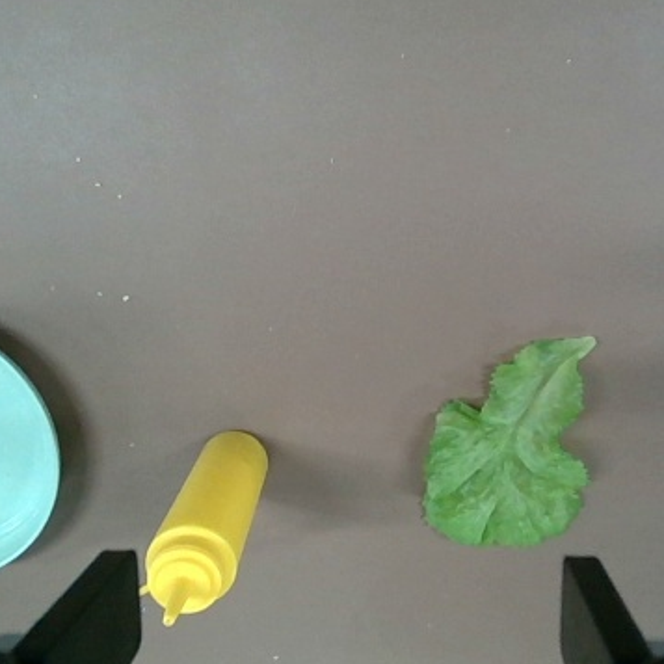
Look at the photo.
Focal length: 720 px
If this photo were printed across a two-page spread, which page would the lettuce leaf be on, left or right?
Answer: Right
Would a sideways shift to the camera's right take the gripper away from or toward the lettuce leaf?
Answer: Toward
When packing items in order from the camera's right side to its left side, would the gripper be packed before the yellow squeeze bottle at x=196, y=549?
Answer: Yes
